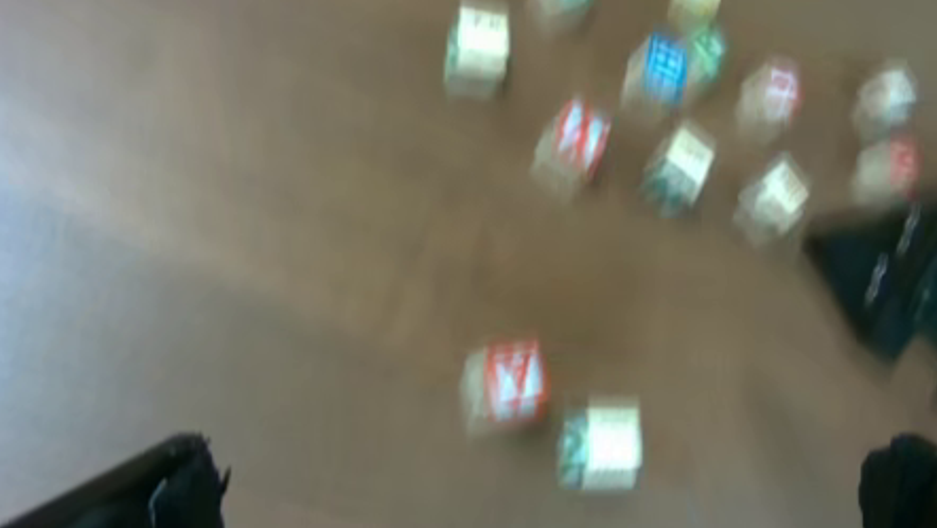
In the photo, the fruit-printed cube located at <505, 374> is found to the left of the gripper.
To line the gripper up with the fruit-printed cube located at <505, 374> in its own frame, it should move 2.2 centimeters left and 13.5 centimeters down.
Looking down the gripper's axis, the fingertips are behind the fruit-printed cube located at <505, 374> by 19.5 centimeters.
